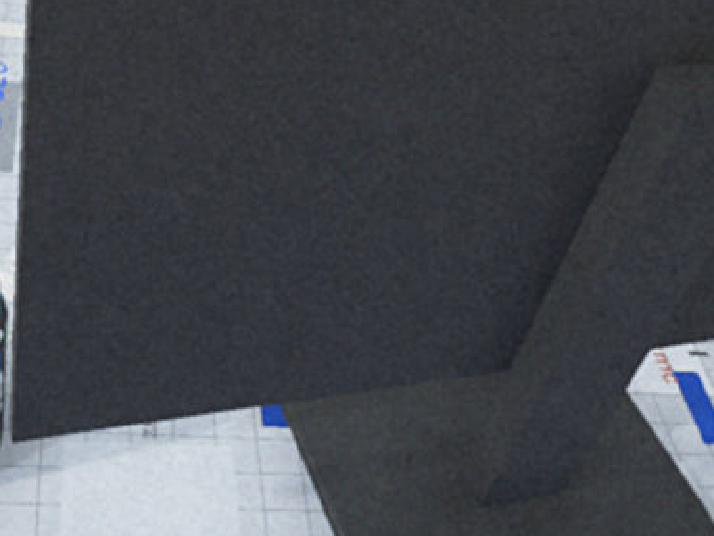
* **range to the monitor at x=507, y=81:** 44 centimeters
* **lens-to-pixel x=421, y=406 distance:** 67 centimeters
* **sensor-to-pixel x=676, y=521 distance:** 65 centimeters
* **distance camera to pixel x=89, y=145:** 39 centimeters
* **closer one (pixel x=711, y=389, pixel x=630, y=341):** Pixel x=630, y=341
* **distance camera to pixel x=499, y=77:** 44 centimeters
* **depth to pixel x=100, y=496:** 59 centimeters
